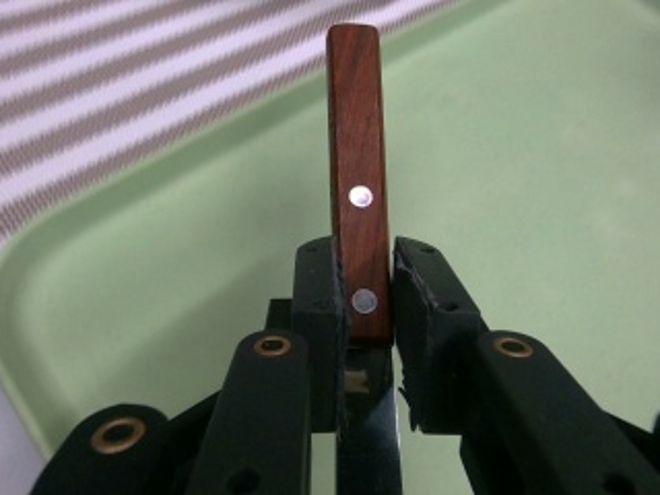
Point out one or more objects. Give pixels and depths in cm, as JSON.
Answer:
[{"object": "knife", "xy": [357, 174], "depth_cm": 9.9}]

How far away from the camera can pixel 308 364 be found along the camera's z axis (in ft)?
0.221

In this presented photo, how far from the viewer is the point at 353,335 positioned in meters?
0.091

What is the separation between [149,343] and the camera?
0.450 feet

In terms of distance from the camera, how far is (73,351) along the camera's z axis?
0.434 ft

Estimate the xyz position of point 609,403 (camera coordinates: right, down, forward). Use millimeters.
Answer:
(95, 53, 152)

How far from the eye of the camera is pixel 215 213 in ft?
0.530

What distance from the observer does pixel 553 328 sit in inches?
6.37

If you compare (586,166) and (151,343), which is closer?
(151,343)

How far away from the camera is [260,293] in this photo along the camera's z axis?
0.493 feet

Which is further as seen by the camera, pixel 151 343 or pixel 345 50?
pixel 151 343

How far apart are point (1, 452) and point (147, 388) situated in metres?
0.040

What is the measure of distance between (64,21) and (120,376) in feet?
0.536

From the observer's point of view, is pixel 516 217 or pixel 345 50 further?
pixel 516 217

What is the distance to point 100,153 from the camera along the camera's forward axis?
169 mm

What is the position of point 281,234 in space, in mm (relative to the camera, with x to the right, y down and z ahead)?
(-17, -5, 162)

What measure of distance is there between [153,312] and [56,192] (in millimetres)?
61

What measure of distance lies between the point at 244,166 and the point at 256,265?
4.2 cm
